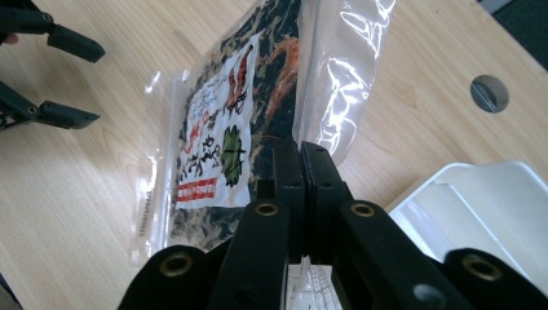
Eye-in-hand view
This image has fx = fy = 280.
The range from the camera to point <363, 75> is 16.9 cm.
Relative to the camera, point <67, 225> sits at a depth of 25.9 cm.
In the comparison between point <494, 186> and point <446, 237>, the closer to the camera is point <494, 186>.
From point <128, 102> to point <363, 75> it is 23.9 cm.
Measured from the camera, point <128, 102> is 29.1 cm away.
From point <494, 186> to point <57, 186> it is 40.1 cm.
